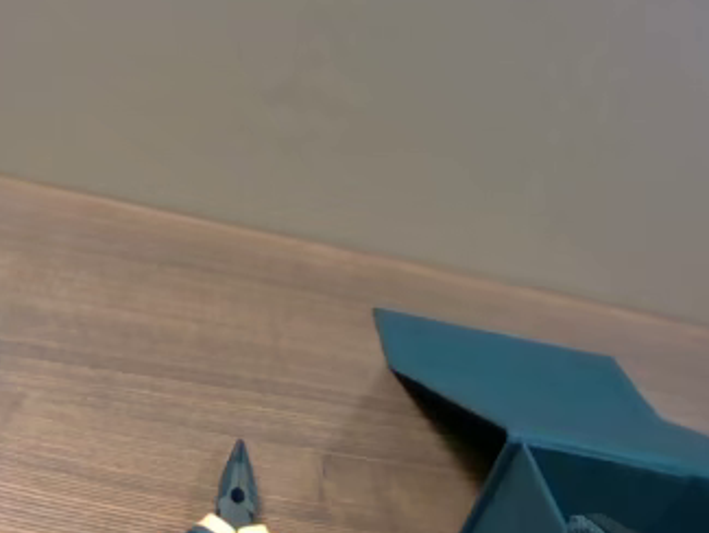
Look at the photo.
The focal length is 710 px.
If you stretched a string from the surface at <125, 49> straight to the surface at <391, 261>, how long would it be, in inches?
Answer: Around 11.4 in
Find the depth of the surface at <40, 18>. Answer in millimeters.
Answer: Around 523 mm
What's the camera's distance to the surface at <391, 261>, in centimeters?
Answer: Around 65.2 cm
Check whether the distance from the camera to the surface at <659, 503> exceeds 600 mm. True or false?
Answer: False
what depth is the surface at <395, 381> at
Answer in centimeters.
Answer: Around 47.6 cm
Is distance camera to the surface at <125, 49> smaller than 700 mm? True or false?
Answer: True
